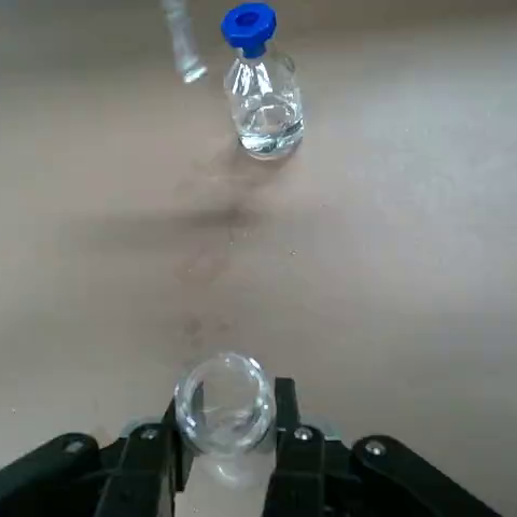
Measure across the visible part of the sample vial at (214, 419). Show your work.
Actual span ~ 2.8 cm
Endpoints: (177, 419), (274, 419)
Apparent span = 274 - 177 = 97 px
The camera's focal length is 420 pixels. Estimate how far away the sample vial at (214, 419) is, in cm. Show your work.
Distance from the camera = focal length * actual span / apparent span = 420 * 2.8 / 97 = 12.1 cm
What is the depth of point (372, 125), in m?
0.347
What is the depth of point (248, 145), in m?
0.349
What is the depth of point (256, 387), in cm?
12.4
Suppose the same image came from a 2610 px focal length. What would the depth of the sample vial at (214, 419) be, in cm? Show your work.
Distance from the camera = focal length * actual span / apparent span = 2610 * 2.8 / 97 = 75.3 cm
